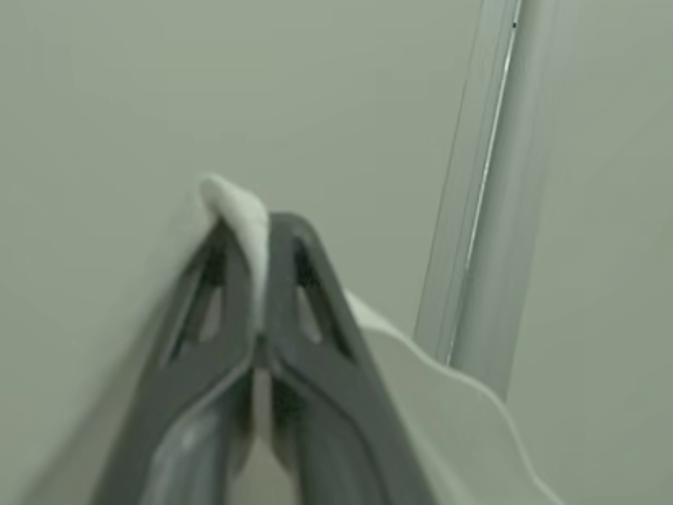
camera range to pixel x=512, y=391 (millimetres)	541
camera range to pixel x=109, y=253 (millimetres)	429
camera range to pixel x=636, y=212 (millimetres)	586
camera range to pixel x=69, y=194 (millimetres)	420
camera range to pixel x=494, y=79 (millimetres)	536
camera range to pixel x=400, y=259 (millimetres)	506
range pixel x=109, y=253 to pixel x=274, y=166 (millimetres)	108
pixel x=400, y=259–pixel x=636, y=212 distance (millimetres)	193
